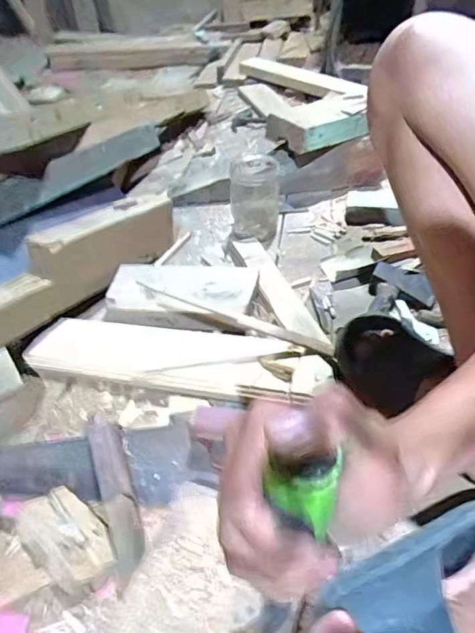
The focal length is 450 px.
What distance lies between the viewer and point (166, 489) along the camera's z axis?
537mm

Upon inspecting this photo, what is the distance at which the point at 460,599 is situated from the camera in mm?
343

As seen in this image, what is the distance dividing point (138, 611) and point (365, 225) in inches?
33.39

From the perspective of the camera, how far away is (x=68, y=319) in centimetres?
75.0

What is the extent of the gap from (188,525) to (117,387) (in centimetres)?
29.4

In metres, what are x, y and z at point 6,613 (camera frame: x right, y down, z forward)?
(-0.236, 0.303, 0.456)

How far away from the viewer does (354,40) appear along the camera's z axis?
202.6cm

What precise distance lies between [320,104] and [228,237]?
1.420ft

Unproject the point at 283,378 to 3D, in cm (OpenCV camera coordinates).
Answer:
(6.1, 8.3, 59.5)

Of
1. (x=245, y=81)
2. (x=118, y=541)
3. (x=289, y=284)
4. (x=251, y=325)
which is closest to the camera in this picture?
(x=118, y=541)

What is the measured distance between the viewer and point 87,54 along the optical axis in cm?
236.3

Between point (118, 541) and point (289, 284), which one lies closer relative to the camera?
point (118, 541)

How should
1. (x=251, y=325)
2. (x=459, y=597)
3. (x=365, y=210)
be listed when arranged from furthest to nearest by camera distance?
(x=365, y=210)
(x=251, y=325)
(x=459, y=597)

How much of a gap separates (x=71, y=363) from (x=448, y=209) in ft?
1.80

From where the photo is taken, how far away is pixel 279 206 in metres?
1.10

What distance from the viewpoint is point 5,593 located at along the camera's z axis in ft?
1.52

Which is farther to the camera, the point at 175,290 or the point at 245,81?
the point at 245,81

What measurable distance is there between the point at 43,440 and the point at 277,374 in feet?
1.10

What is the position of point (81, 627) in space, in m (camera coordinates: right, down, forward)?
(-0.155, 0.308, 0.441)

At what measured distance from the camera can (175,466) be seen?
21.80 inches

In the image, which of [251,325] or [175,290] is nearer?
[251,325]

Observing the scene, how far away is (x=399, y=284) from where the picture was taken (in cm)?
77.4

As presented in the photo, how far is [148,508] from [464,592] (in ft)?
1.10
